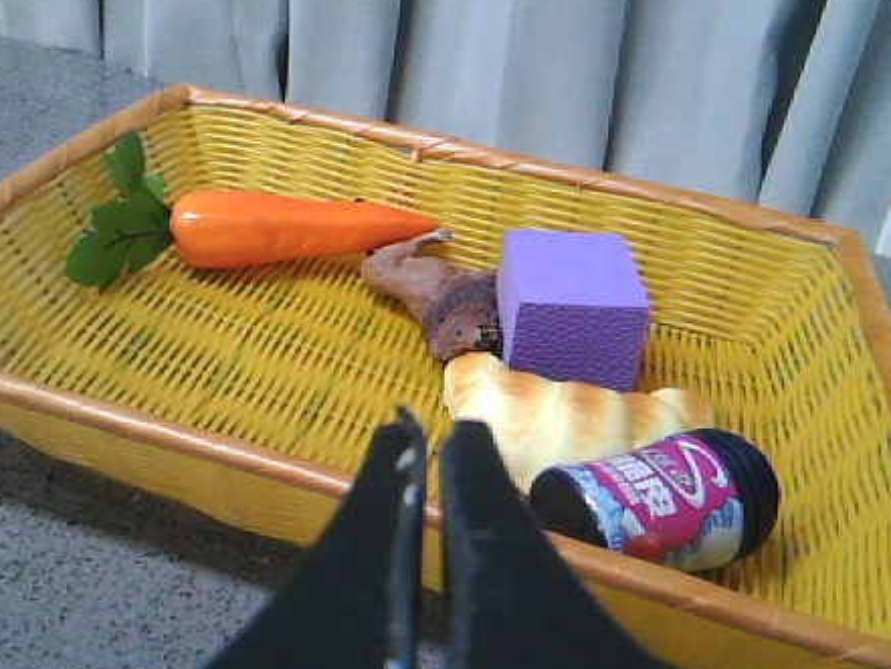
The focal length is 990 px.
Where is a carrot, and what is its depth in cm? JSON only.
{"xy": [223, 229], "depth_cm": 49.3}
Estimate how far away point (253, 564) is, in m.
0.362
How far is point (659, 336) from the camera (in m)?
0.517
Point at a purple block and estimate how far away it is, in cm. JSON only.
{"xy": [572, 290], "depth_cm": 43.5}
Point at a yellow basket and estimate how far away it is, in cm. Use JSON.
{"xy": [231, 395], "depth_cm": 43.1}
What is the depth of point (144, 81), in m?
0.742
